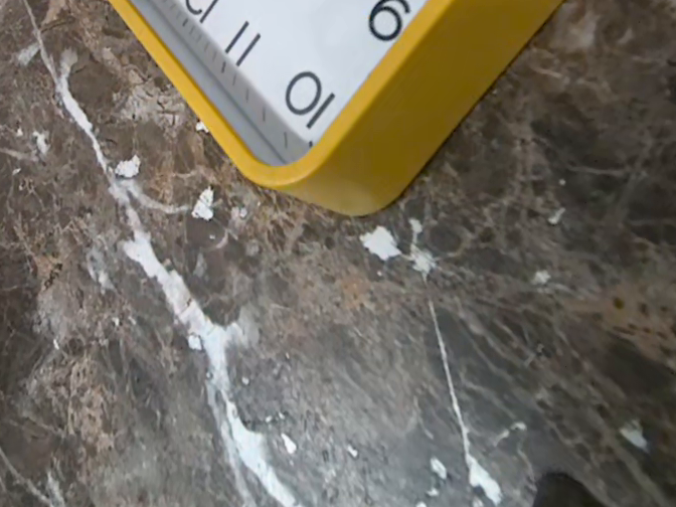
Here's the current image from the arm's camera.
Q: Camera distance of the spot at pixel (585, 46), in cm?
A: 16.6
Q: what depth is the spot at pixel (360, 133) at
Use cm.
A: 15.3
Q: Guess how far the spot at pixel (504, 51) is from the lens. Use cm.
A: 16.6
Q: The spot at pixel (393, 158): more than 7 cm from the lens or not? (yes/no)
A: yes
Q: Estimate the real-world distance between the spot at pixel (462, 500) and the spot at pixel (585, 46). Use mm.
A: 103
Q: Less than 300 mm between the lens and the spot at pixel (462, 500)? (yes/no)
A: yes
